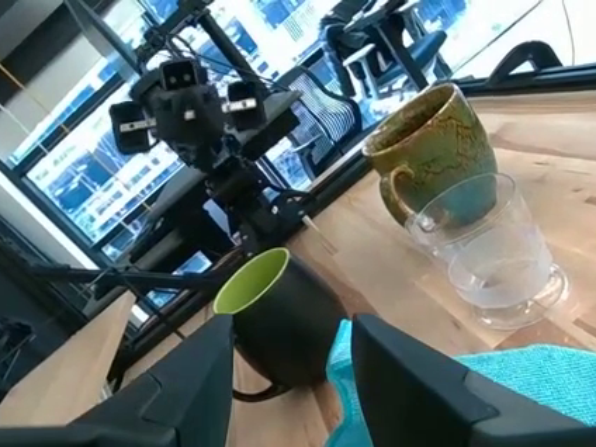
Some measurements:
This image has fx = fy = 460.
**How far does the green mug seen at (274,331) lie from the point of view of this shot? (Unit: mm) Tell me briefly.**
Around 370 mm.

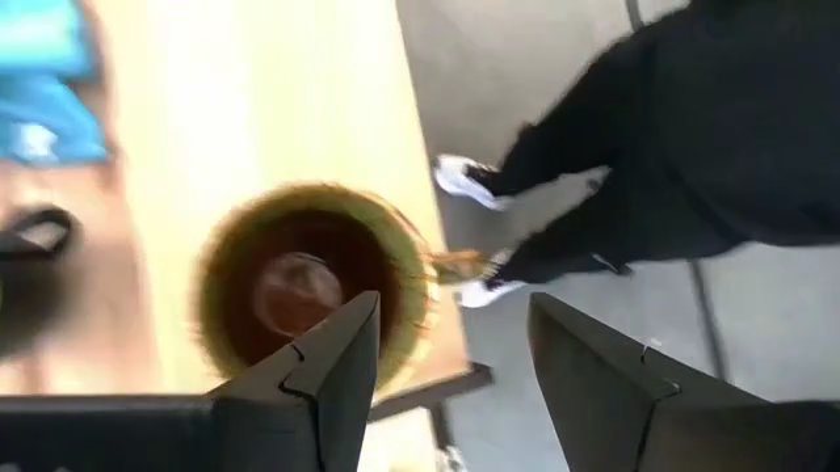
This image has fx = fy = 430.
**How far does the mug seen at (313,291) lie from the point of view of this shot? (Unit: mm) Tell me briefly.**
Around 273 mm.

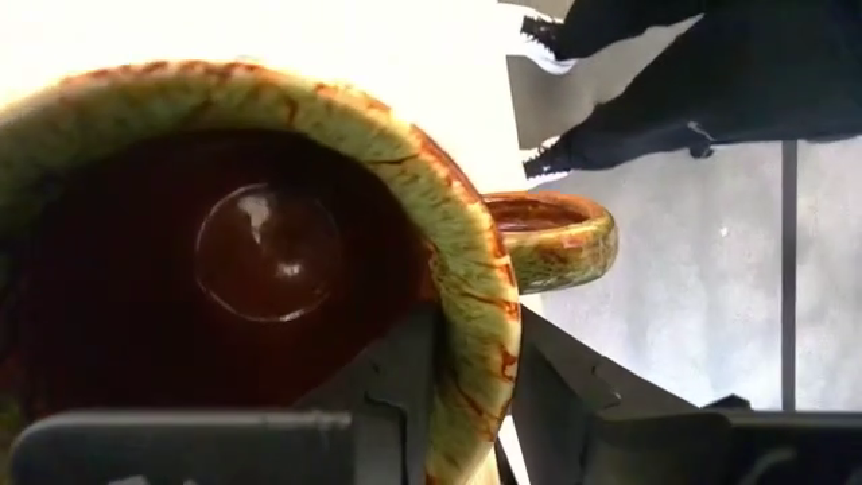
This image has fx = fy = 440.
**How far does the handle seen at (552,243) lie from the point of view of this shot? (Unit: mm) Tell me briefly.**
Around 101 mm.

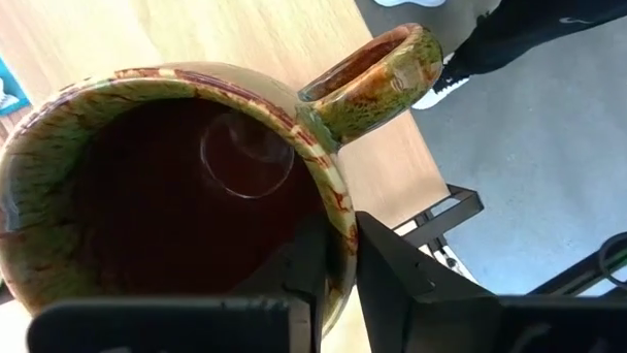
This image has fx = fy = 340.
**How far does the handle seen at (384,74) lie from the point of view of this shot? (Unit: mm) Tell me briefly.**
Around 95 mm.

